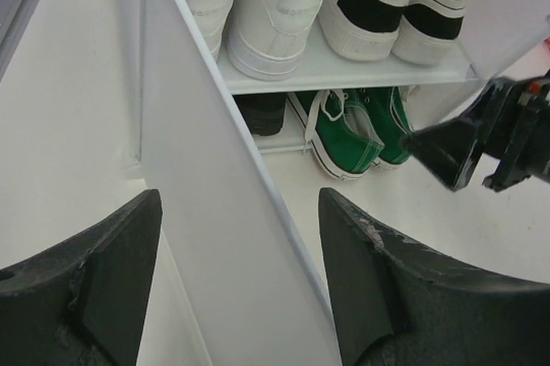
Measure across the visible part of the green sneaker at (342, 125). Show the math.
Real size ~ 8.8 cm
Endpoints: (306, 144), (366, 114)
Size in the image = sqrt((366 - 306)**2 + (144 - 114)**2) = 67 px
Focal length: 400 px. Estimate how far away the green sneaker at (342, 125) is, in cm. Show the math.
Depth = focal length * real size / size in the image = 400 * 8.8 / 67 = 52.5 cm
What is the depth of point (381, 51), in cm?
42.4
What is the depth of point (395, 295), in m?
0.073
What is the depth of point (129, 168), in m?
0.482
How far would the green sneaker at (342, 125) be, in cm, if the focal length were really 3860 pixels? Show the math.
Depth = focal length * real size / size in the image = 3860 * 8.8 / 67 = 507.0 cm
